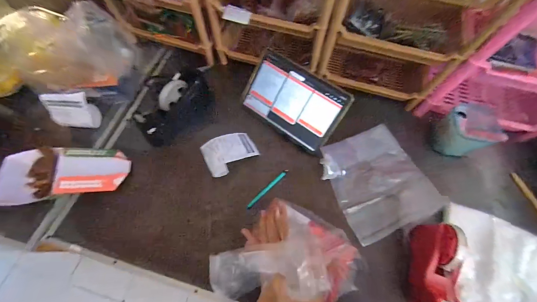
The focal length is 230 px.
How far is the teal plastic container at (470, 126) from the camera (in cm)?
57.3
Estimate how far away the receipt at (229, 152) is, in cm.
57.0
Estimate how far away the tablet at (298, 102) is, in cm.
58.8
